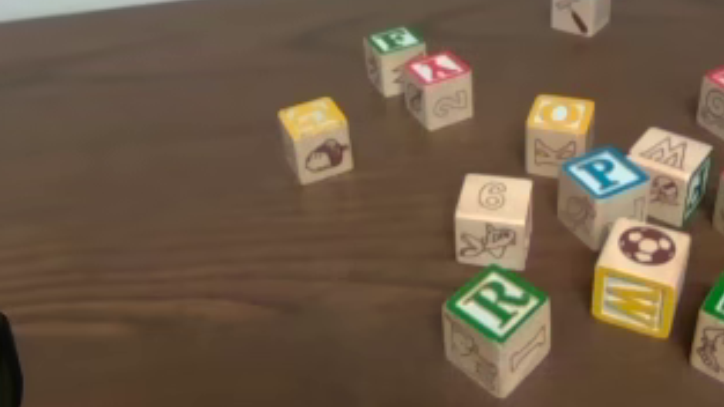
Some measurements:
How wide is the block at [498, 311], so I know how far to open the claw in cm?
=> 4 cm
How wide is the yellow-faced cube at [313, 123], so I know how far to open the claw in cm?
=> 3 cm
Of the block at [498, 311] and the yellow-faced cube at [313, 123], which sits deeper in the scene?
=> the yellow-faced cube
